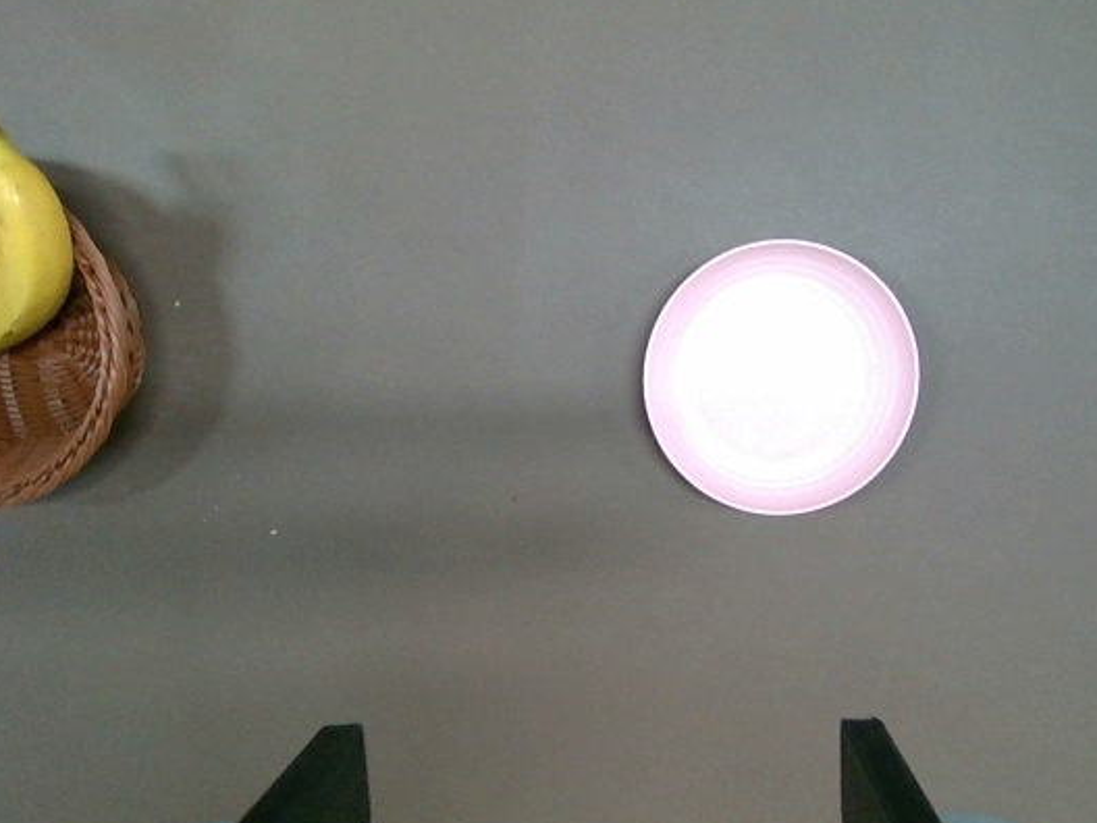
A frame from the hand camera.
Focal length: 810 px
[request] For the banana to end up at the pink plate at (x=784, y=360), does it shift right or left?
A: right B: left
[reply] A
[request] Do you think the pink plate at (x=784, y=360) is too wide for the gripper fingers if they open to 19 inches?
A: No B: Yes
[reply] A
